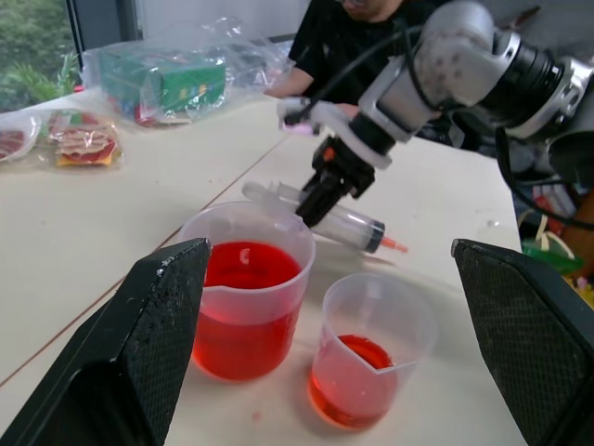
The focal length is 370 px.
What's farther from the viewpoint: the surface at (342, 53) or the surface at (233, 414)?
The surface at (342, 53).

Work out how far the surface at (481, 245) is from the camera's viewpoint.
3.5 inches.

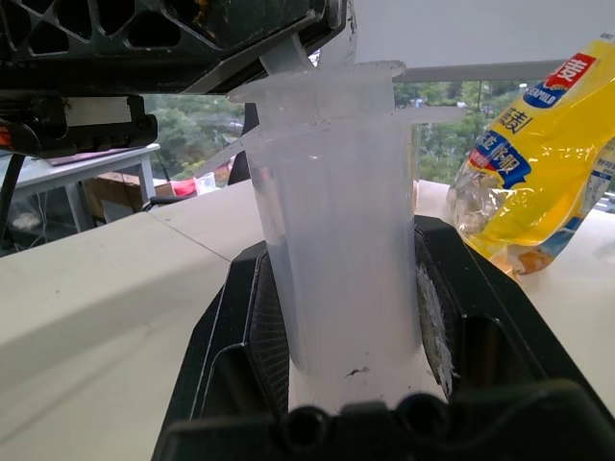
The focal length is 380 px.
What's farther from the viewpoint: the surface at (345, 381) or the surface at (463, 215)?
The surface at (463, 215).

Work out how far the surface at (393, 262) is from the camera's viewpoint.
3.0 inches.

